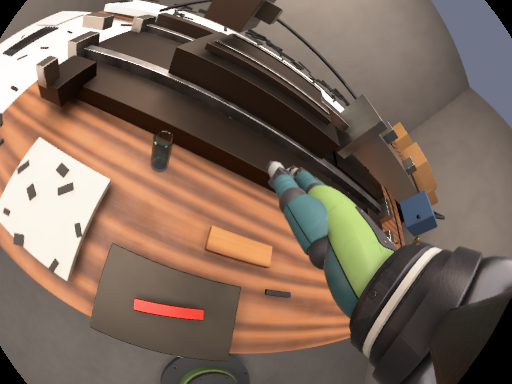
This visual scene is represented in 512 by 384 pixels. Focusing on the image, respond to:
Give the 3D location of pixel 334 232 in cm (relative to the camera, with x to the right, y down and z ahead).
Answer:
(4.1, 2.1, 8.6)

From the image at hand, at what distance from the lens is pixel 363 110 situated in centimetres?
46.4

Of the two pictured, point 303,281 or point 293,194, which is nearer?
point 293,194

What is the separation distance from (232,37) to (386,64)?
2282 mm

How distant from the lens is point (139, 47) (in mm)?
345

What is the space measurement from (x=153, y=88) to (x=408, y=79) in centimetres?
281.7

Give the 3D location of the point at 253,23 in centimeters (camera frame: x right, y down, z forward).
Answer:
(-0.6, -42.2, 31.1)

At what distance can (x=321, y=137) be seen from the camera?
0.418 m

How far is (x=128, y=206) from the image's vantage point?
24.7 centimetres

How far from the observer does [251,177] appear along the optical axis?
0.401m

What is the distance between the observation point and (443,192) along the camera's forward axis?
1367mm

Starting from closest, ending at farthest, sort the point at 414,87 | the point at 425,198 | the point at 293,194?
the point at 293,194, the point at 425,198, the point at 414,87

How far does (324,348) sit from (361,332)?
1.753 meters

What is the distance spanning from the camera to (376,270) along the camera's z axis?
58 mm

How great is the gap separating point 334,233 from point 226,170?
1.081ft

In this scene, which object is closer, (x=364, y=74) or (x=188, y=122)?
(x=188, y=122)

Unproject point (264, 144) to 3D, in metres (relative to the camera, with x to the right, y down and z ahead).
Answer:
(0.020, -0.113, 0.419)

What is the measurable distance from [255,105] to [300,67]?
0.844 metres

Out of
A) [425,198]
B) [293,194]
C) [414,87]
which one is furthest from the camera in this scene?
[414,87]

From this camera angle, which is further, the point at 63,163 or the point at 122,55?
the point at 122,55

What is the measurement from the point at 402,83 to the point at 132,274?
2957mm

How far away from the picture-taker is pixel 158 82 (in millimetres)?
323

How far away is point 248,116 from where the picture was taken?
15.28 inches
